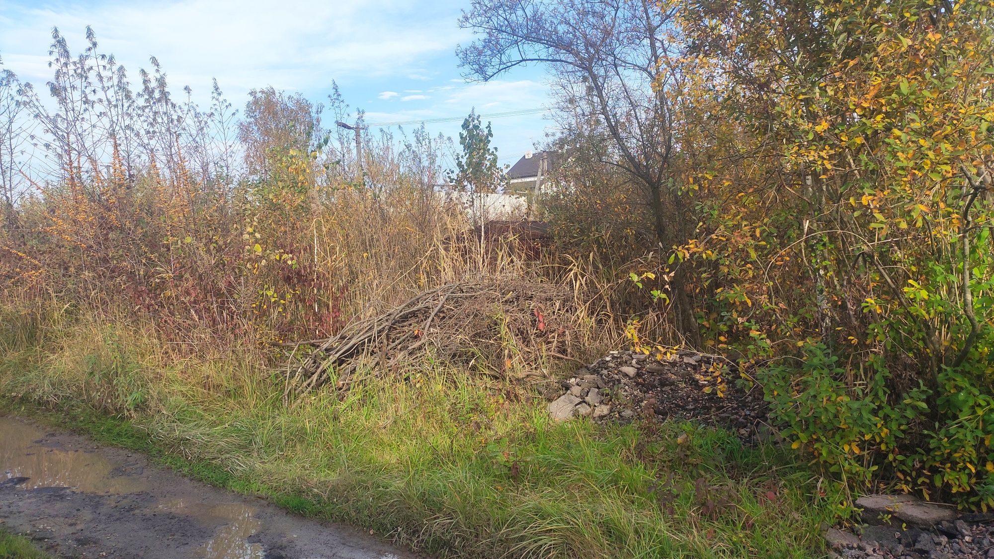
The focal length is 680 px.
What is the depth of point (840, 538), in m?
3.64
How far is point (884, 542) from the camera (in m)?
3.65
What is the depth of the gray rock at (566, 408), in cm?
569.1
